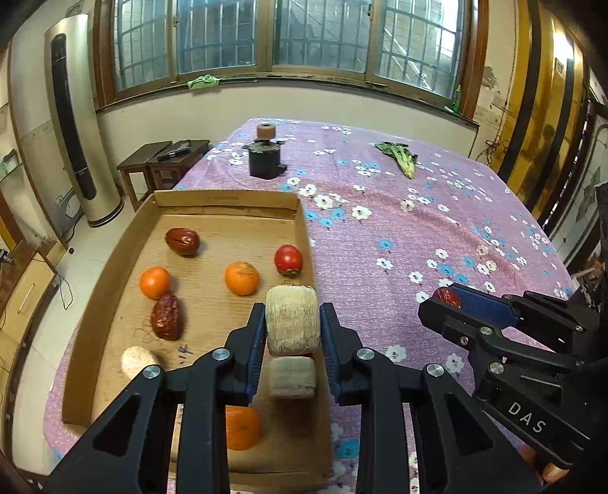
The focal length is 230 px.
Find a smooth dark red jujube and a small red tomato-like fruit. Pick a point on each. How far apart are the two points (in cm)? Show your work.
Smooth dark red jujube: at (182, 241), depth ≈ 23.0 cm
Small red tomato-like fruit: at (288, 259), depth ≈ 23.1 cm
Difference in the image plane ≈ 11.4 cm
Depth difference = 23.1 - 23.0 = 0.1 cm
Distance = √(difference in the image plane² + depth difference²) = √(11.4² + 0.1²) = 11.4 cm
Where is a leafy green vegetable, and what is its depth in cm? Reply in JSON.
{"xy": [399, 157], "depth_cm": 48.1}
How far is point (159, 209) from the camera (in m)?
0.287
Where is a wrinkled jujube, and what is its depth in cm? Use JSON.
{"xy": [166, 317], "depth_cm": 16.9}
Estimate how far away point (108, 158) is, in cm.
141.8
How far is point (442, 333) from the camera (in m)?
0.100
